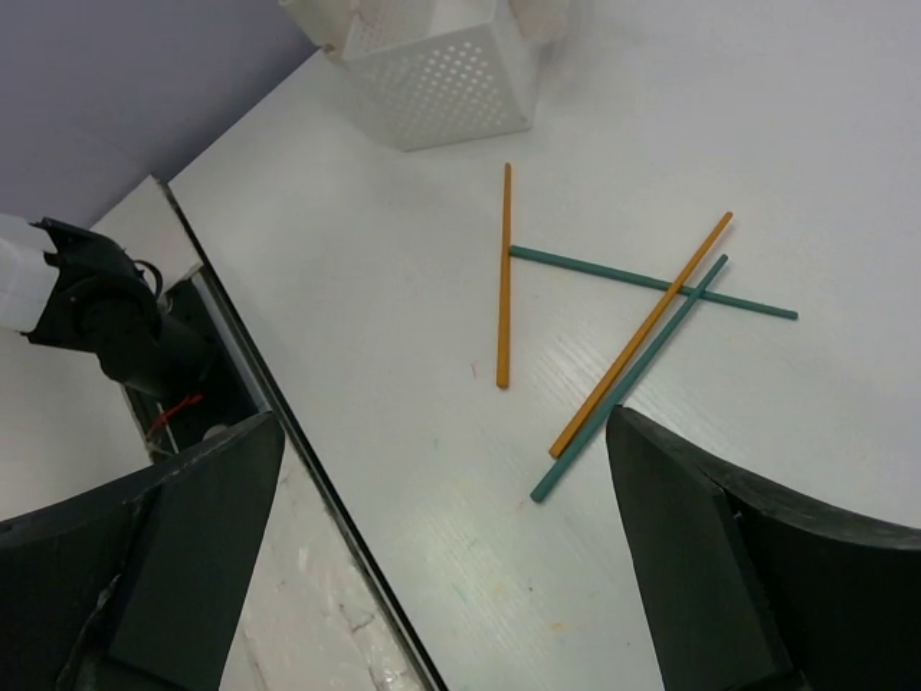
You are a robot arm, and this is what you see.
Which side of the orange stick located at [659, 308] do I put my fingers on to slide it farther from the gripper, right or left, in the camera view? left
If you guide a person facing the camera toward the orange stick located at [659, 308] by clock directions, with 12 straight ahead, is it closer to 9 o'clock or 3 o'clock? 9 o'clock
